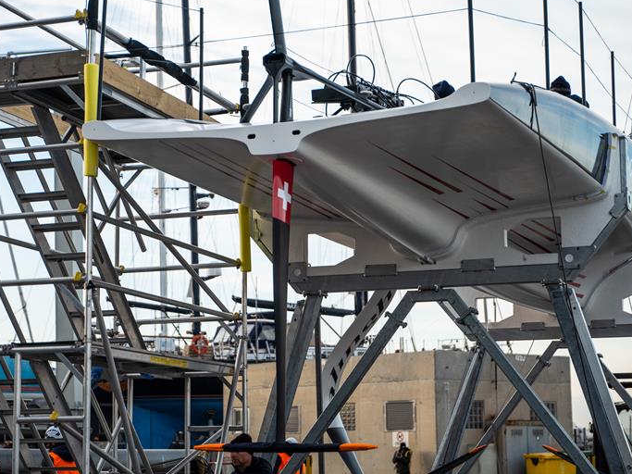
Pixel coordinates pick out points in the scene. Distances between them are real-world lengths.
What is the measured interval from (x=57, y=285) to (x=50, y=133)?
1941 millimetres

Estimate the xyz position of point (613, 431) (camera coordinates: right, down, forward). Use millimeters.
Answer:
(2942, 1929, 11196)

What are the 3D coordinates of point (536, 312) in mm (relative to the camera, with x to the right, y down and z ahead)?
(3445, 1180, 17655)

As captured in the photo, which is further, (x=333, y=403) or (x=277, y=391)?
(x=333, y=403)

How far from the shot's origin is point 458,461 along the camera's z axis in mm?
12394

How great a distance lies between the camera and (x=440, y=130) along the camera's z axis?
986 cm

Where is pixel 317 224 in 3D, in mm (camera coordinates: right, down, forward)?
(21, -143, 12892)

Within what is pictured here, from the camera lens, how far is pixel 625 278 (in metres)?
16.5

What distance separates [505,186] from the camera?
37.9ft

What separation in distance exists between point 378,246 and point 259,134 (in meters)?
2.88

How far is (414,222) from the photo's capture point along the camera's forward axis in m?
11.7

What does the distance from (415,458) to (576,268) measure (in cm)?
1991

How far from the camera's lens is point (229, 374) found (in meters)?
14.8

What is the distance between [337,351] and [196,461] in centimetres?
277

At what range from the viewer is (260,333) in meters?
41.5

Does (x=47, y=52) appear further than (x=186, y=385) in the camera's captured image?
No

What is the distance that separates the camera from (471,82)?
362 inches

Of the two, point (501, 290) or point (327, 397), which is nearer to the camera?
point (327, 397)

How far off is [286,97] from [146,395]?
3046cm

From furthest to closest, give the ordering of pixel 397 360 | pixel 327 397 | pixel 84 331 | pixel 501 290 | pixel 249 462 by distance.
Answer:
pixel 397 360
pixel 501 290
pixel 327 397
pixel 84 331
pixel 249 462

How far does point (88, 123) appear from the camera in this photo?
10.6 m

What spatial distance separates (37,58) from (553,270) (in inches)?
229

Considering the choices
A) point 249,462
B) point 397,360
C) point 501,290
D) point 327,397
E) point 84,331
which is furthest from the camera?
point 397,360
